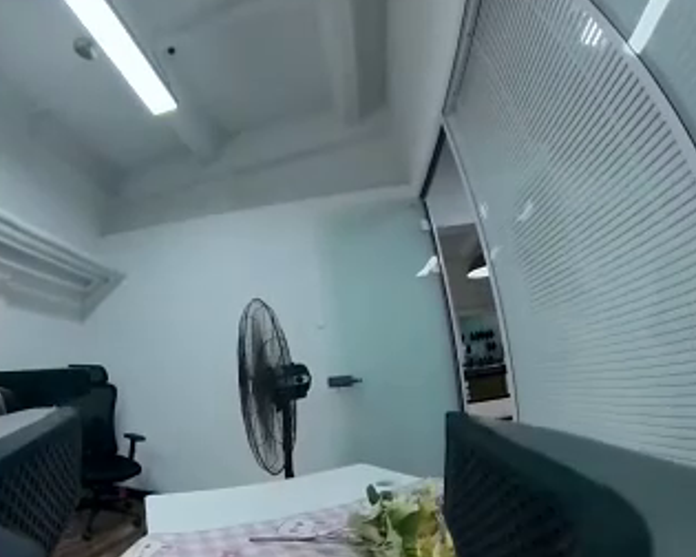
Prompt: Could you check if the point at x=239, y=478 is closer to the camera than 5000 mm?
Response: yes

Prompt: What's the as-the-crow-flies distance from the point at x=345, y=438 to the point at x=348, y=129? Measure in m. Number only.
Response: 2.642

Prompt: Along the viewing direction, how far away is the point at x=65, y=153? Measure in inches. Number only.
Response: 89.6

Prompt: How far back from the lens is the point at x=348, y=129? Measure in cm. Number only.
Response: 305.0

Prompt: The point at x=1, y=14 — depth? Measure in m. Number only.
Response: 1.051

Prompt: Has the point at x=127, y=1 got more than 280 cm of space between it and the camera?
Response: no

